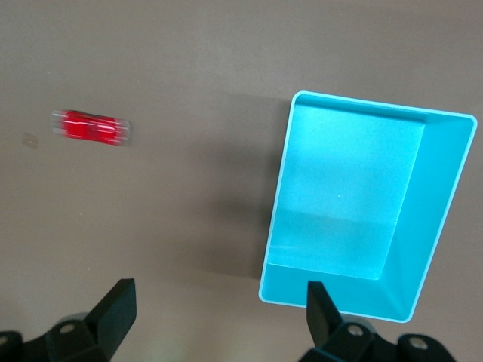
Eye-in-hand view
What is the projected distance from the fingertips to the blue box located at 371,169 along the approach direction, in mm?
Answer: 340 millimetres
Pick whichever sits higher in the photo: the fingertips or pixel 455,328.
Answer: The fingertips
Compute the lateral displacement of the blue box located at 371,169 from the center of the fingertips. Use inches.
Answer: Right 9 inches
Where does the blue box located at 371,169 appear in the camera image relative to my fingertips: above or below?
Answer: Above
